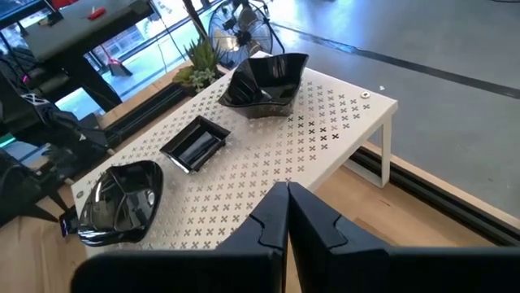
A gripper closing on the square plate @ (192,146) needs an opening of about 60 millimetres.
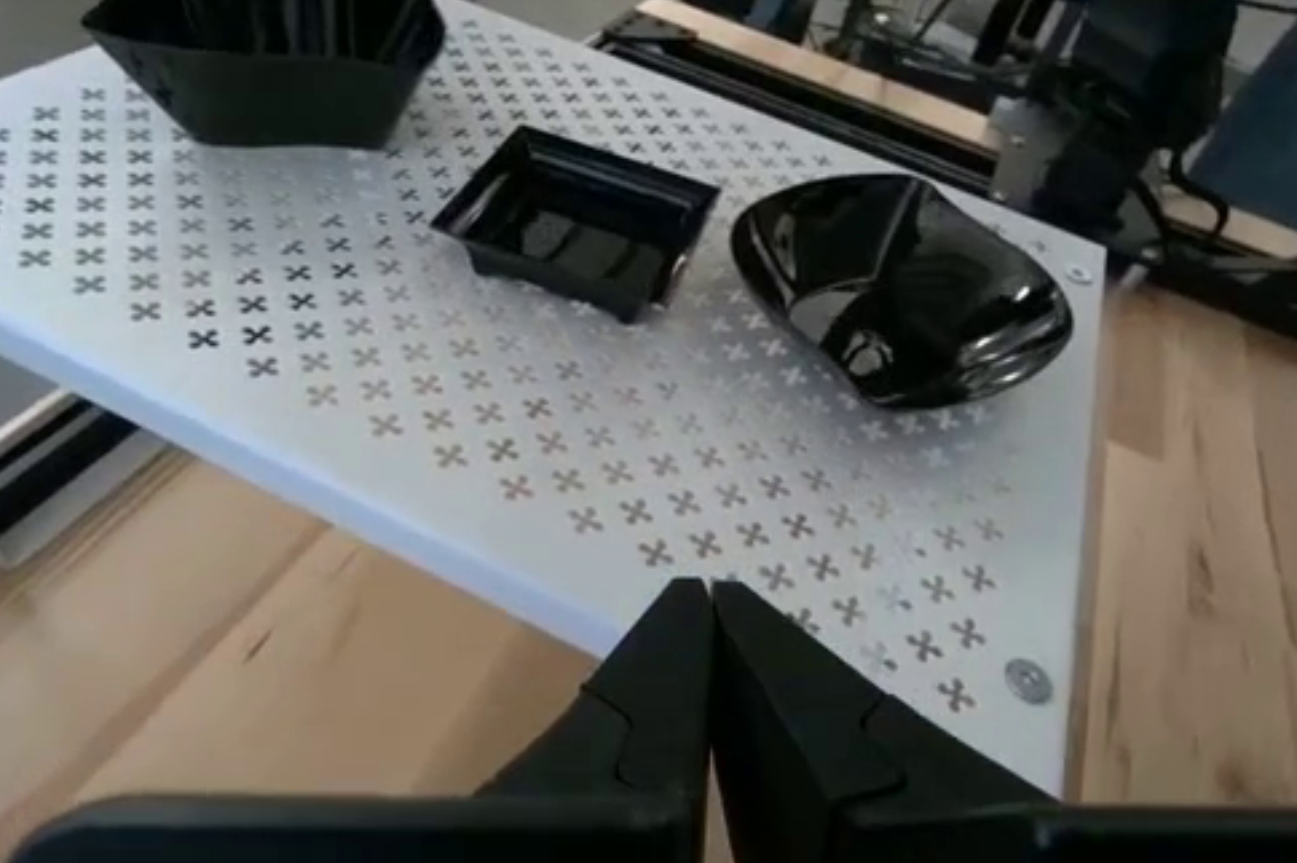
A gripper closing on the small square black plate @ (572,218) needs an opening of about 60 millimetres.
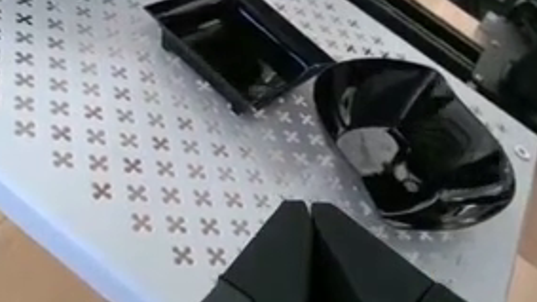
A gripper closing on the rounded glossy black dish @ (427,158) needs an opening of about 81 millimetres.
